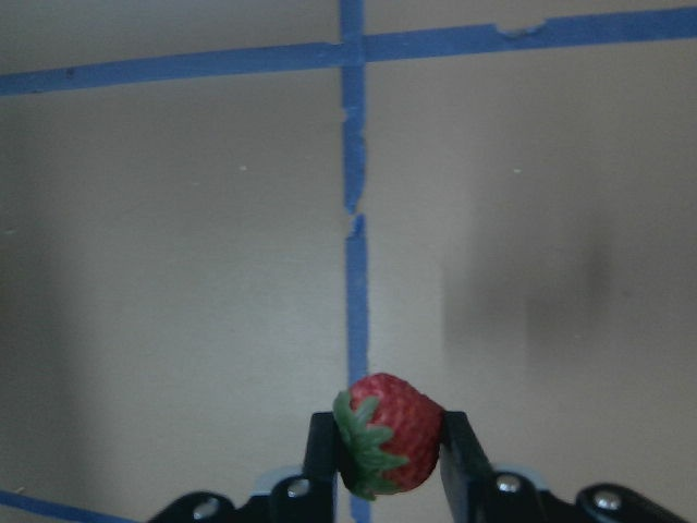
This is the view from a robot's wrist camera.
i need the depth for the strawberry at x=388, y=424 Somewhere near 14.0 centimetres.
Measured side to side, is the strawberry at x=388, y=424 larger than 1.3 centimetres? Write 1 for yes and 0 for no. 1
